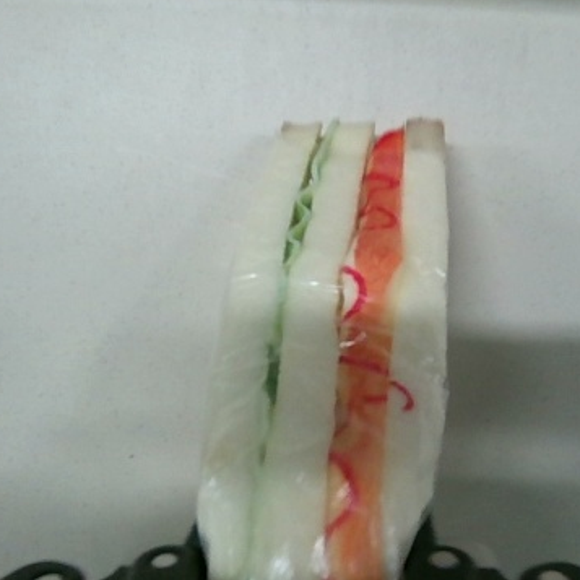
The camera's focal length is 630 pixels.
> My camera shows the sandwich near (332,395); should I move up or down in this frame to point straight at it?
Shift up, then it points at the sandwich near (332,395).
